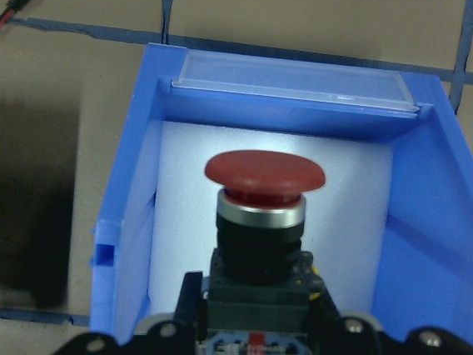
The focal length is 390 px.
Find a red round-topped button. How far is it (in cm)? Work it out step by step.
Position in the image: (256, 177)
Edge pixels: (204, 173), (324, 182)
Span in pixels = sqrt((324 - 204)**2 + (182 - 173)**2) = 120 px
Physical span ~ 4.4 cm
Depth = focal length * physical span / span in pixels = 390 * 4.4 / 120 = 14.3 cm
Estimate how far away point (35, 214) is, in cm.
31.5
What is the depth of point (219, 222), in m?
0.141
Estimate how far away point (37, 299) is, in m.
0.324
